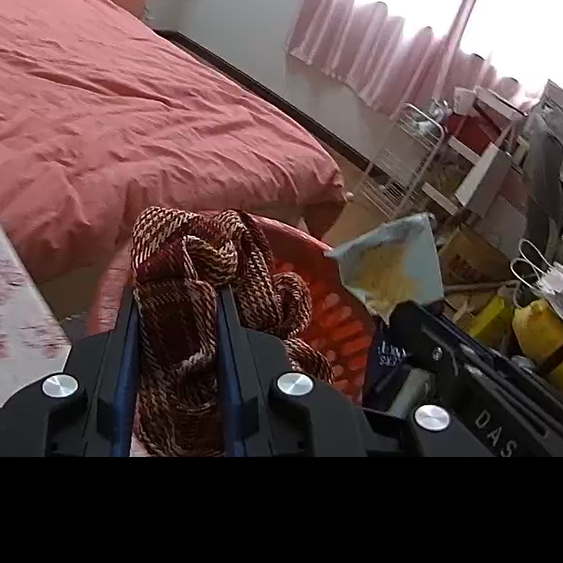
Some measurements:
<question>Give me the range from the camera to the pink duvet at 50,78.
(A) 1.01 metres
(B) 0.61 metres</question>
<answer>A</answer>
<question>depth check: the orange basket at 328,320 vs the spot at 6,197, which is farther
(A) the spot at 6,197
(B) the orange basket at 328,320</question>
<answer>A</answer>
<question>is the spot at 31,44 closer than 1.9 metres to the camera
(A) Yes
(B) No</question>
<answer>A</answer>
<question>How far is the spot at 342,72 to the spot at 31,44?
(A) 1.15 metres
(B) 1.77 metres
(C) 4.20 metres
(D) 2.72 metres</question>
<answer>B</answer>
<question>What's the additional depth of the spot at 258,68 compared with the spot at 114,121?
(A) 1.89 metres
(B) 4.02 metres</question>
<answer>A</answer>
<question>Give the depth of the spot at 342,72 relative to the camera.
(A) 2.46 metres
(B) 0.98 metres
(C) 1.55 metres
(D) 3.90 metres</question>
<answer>A</answer>
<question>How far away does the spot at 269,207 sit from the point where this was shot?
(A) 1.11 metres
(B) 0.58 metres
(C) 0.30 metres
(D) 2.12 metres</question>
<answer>A</answer>
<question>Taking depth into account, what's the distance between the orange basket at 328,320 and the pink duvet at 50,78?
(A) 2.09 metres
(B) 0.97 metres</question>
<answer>B</answer>
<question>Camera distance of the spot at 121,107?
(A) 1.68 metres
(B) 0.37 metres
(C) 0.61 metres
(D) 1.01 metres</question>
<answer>D</answer>
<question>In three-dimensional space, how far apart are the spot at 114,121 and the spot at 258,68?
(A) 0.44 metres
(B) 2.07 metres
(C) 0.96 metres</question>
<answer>B</answer>
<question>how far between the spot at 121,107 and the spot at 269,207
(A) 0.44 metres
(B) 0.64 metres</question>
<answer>A</answer>
